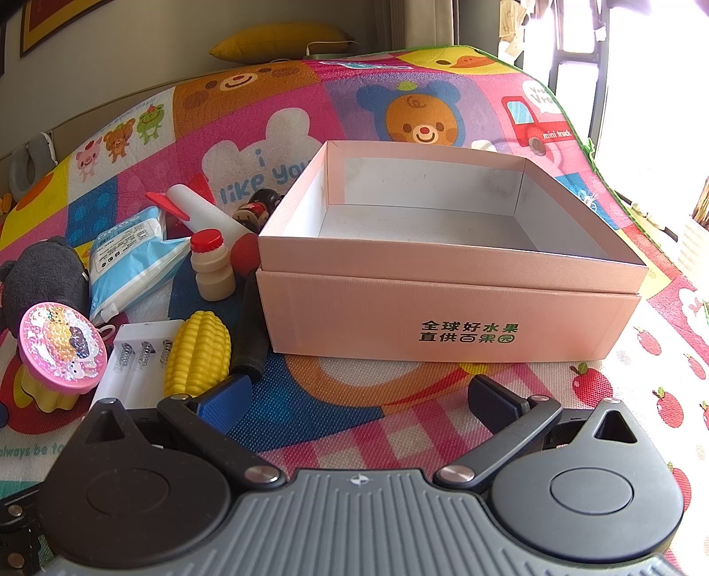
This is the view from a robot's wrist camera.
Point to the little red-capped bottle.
<213, 266>

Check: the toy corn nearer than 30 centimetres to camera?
Yes

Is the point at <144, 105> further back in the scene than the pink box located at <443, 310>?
Yes

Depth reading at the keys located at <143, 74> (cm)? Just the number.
Can't see any keys

